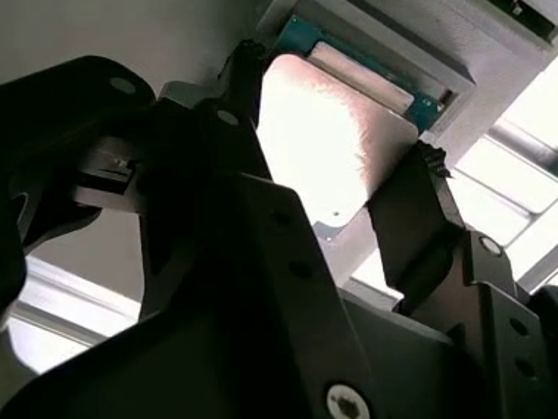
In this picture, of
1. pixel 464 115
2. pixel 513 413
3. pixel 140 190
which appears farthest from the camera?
pixel 464 115

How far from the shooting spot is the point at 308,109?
139 millimetres

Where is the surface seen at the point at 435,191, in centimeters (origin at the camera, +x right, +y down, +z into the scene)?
(3.6, -0.4, 13.4)

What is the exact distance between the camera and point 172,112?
111 mm

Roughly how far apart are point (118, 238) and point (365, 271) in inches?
3.45

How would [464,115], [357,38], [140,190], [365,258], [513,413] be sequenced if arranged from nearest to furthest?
[513,413] → [140,190] → [357,38] → [464,115] → [365,258]

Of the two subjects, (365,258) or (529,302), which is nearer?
(529,302)

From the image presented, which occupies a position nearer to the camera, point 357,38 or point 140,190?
point 140,190

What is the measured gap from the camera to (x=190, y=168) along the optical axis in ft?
0.33

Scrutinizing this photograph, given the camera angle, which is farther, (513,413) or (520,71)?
(520,71)

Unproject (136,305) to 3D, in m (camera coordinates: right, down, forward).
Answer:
(-0.055, 0.037, 0.229)

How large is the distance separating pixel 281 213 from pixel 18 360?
40 millimetres

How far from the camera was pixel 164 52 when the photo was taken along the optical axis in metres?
0.16

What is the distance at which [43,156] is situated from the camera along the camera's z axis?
0.286 ft

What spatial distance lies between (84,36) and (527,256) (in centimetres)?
16.3

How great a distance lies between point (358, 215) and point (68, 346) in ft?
0.44

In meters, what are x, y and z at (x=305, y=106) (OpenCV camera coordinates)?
(0.006, -0.025, 0.139)

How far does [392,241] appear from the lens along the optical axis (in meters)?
0.14

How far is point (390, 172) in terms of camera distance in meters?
0.15

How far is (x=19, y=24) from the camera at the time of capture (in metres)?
0.15

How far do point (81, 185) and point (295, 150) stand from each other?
0.195 ft

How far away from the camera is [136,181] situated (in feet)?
0.35
